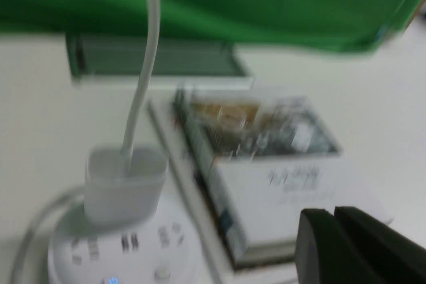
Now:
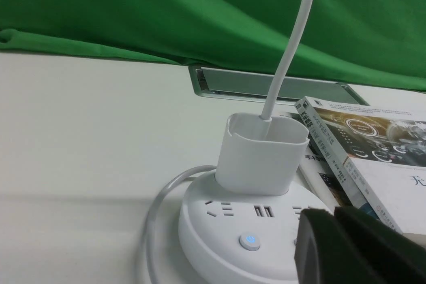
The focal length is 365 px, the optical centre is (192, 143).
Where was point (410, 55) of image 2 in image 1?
[287, 16]
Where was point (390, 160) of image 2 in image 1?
[253, 154]
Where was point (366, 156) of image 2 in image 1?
[232, 153]
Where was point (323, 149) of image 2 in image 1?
[196, 146]
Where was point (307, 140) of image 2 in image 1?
[165, 172]
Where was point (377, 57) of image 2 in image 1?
[258, 20]
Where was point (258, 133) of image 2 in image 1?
[118, 168]
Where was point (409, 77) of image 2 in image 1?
[287, 37]
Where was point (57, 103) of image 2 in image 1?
out of view
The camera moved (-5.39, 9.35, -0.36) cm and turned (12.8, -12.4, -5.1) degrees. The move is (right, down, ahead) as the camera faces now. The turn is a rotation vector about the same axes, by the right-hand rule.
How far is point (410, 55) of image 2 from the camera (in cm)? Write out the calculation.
In image 1: (287, 16)
Lens distortion: small
Without the rotation = (287, 16) rotated by (-12.8, 12.4, 5.1) degrees = (379, 108)
Parallax in y = 108 − 55 = 53 px
Pixels from centre = 108 − 143 = -35 px
Depth = (focal length × move down − pixels from centre × move ahead) ÷ parallax = (365 × 9.35 − (-35) × (-0.36)) ÷ 53 = (3412.75 − 12.6) ÷ 53 = 3400.15 ÷ 53 = 64.2 cm
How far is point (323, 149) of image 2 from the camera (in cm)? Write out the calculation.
In image 1: (196, 146)
Lens distortion: small
Without the rotation = (196, 146) rotated by (-12.8, 12.4, 5.1) degrees = (274, 235)
Parallax in y = 235 − 149 = 86 px
Pixels from centre = 235 − 143 = 92 px
Depth = (focal length × move down − pixels from centre × move ahead) ÷ parallax = (365 × 9.35 − 92 × (-0.36)) ÷ 86 = (3412.75 − (-33.12)) ÷ 86 = 3445.87 ÷ 86 = 40.1 cm
